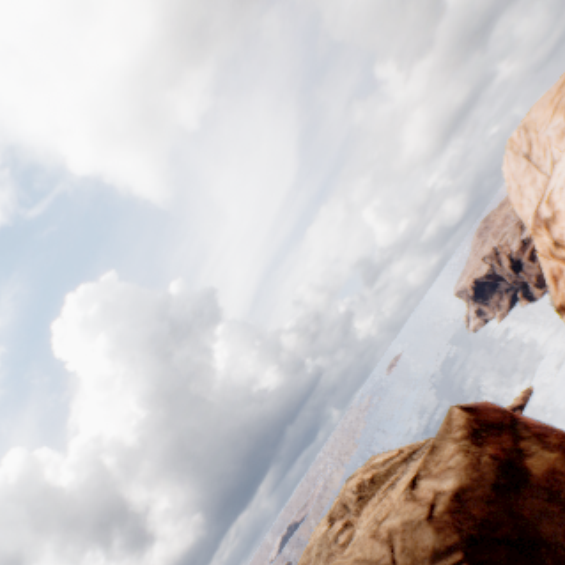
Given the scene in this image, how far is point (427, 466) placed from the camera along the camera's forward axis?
34.5 ft

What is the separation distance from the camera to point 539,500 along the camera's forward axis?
853cm

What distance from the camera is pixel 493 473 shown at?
928cm

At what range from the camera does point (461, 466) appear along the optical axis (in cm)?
980

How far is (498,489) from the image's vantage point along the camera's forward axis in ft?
29.6

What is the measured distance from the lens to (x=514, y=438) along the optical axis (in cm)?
968

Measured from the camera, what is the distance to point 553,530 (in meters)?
8.08

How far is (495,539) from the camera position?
8379mm

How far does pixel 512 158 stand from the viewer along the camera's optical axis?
2919 inches

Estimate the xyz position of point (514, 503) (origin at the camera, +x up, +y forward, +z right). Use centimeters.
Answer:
(-345, 868, 350)

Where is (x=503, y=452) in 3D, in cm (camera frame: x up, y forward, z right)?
(-290, 954, 361)

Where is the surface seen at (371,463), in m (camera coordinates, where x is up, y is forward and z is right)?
(-4.96, 15.01, 2.31)
